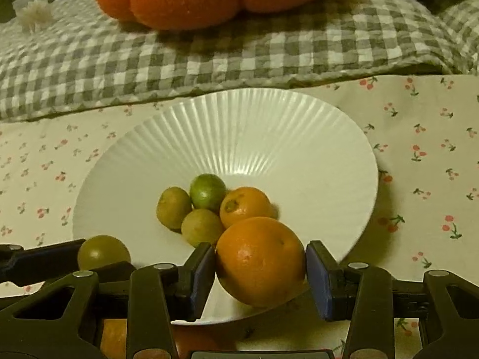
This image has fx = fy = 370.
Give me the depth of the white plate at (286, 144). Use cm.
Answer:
28.5 cm
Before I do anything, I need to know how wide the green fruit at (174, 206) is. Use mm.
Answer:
22 mm
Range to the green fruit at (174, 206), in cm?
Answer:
24.2 cm
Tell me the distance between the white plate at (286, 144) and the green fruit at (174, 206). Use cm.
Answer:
9.9 cm
